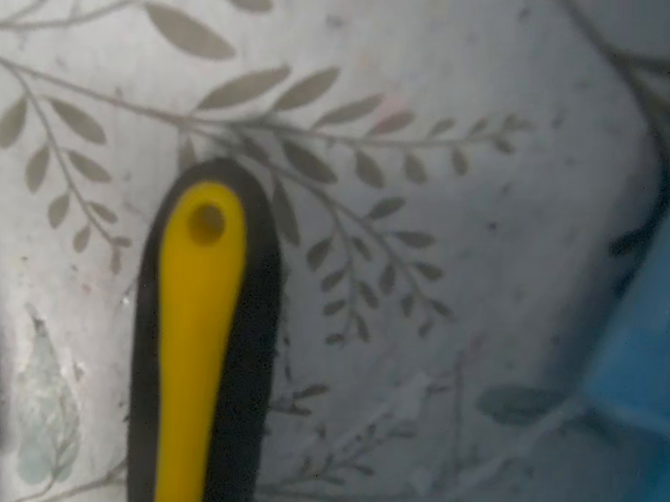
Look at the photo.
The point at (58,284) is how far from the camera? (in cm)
7.1 cm.
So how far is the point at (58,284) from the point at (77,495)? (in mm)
38 mm.
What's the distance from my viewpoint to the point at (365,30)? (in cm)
7.5 cm.
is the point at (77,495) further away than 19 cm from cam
No.
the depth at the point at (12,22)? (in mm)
64 mm.
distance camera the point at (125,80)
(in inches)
2.7 in.
